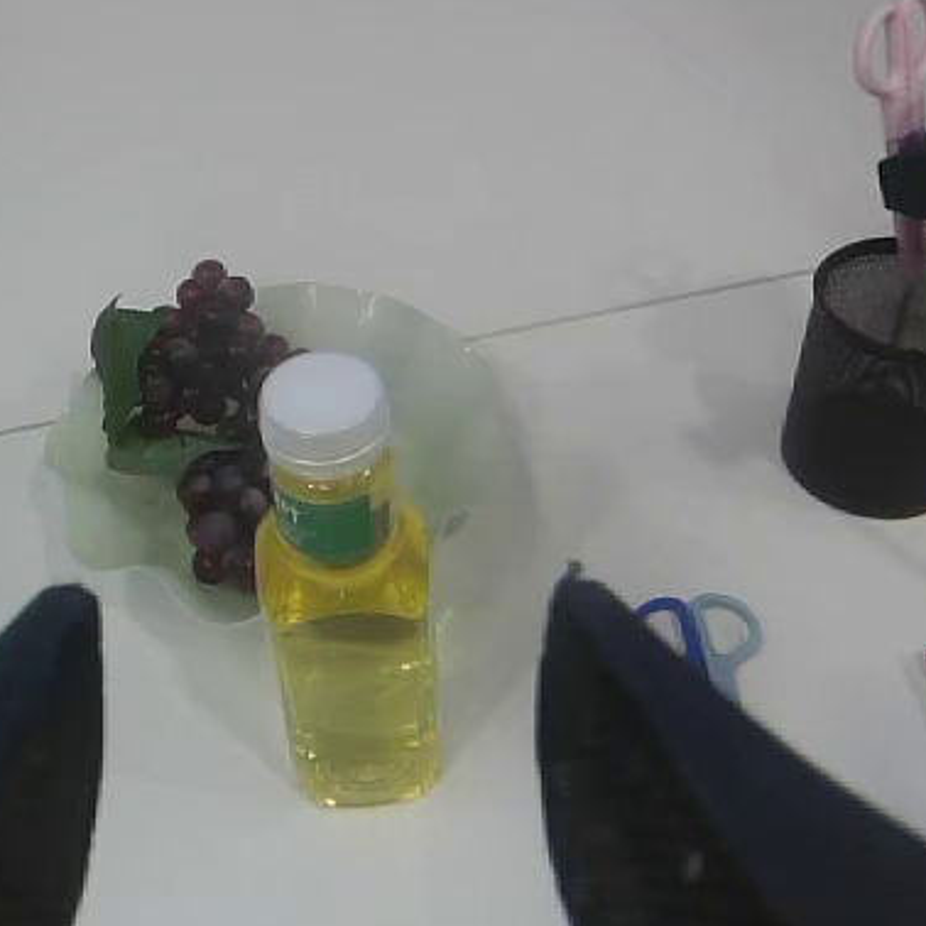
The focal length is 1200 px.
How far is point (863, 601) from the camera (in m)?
0.530
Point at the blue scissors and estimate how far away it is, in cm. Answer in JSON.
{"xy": [714, 601], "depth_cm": 53.4}
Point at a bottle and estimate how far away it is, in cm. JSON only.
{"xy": [341, 540], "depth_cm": 38.7}
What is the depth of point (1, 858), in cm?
8.7
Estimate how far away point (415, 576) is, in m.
0.404
